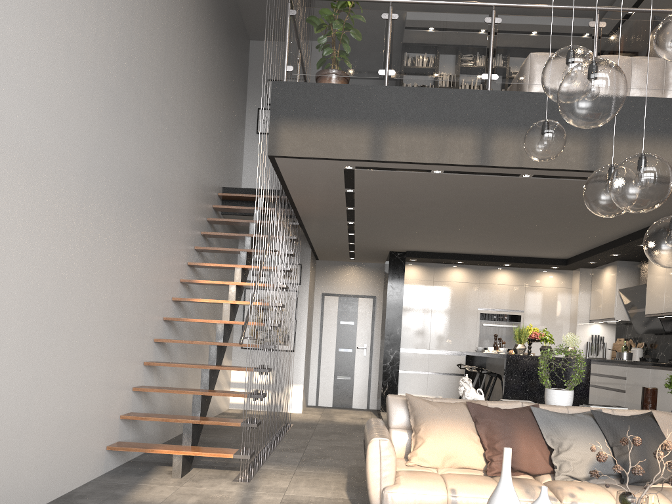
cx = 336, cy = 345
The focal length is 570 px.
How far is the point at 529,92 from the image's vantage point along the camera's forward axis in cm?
456

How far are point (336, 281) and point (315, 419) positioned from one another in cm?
293

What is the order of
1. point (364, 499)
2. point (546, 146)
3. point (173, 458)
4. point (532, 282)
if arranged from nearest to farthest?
point (546, 146)
point (364, 499)
point (173, 458)
point (532, 282)

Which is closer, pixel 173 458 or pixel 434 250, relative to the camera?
pixel 173 458

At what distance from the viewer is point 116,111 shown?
450 centimetres

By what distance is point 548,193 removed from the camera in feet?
17.2

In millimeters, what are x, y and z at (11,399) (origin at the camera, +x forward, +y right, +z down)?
(3335, -1884, 316)

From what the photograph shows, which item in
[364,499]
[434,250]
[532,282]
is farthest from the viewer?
[532,282]

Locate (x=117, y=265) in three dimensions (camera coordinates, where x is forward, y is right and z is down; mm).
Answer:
(4680, -1783, -652)

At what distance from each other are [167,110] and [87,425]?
3.21m

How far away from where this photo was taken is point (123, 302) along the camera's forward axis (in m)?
4.84

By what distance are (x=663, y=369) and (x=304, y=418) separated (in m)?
4.78

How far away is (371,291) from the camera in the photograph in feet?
34.1

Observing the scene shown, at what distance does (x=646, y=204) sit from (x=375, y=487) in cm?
205

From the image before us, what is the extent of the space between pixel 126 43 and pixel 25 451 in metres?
3.28

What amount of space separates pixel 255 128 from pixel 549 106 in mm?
5804

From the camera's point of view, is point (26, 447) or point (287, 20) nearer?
point (26, 447)

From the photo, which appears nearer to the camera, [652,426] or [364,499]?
[652,426]

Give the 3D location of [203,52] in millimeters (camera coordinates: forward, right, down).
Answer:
(6744, -1553, -3444)

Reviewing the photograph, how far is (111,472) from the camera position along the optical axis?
471 cm

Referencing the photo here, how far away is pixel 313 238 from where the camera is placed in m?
8.27

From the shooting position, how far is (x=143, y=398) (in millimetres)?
5442

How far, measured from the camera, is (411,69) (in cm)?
467
